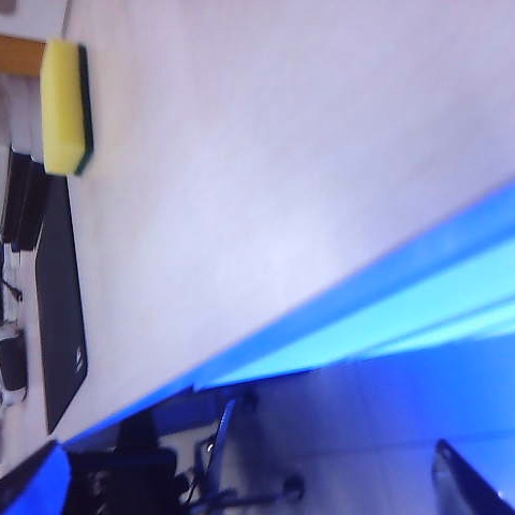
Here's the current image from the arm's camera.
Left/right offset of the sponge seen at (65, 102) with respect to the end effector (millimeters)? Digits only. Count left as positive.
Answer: 200
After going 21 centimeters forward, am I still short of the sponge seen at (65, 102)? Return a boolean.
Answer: True
